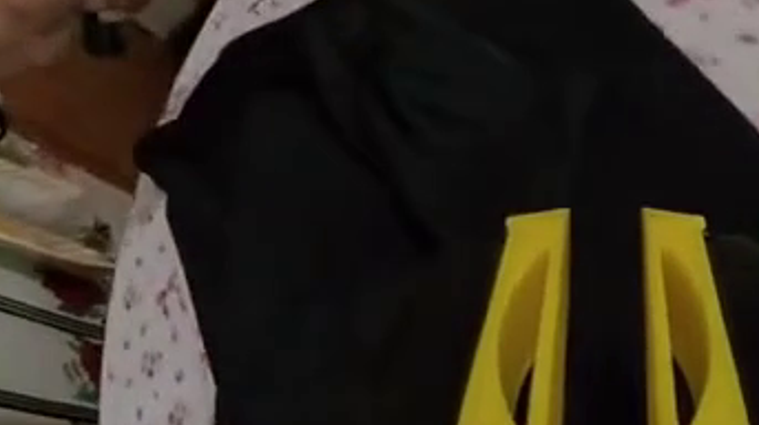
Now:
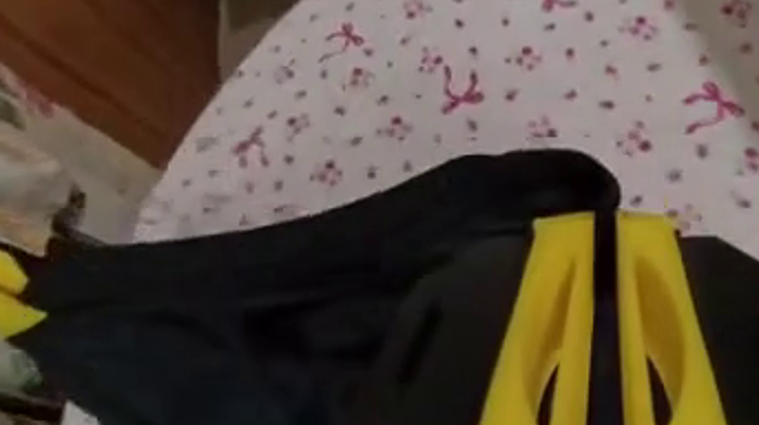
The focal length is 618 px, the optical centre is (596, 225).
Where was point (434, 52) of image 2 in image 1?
out of view
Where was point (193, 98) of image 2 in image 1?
hidden
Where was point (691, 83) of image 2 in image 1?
out of view
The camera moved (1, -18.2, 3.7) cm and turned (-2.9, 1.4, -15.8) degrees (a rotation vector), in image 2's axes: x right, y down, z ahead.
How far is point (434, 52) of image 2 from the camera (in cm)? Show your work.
Same point in image 1: out of view, so can't triangulate
Estimated depth ≈ 32.4 cm
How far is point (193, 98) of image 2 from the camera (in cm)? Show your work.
Same point in image 1: hidden, so can't triangulate
Estimated depth ≈ 120.6 cm
